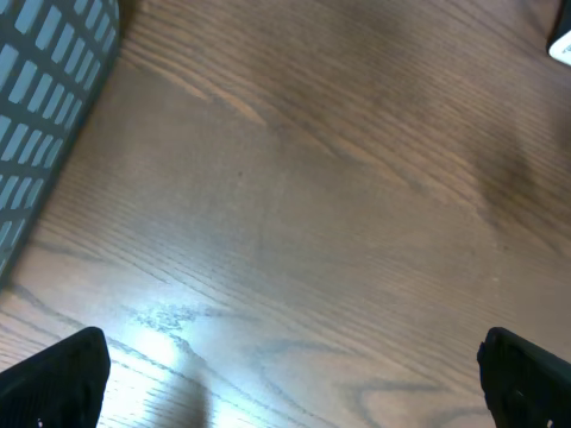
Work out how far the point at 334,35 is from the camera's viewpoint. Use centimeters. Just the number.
39.9

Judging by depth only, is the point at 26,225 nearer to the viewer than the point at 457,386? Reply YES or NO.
YES

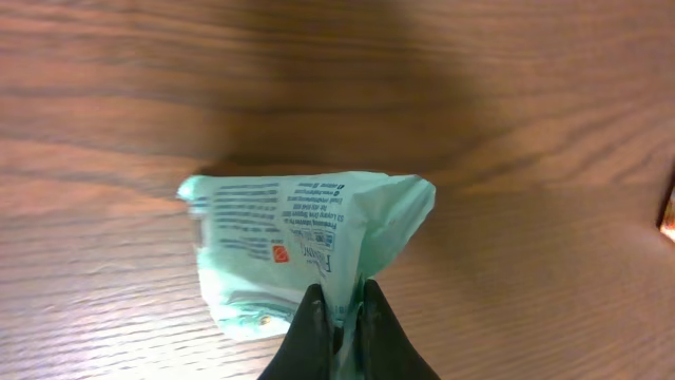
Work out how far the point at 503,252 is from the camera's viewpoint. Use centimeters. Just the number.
22.2

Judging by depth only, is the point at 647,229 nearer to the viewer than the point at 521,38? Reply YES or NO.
NO

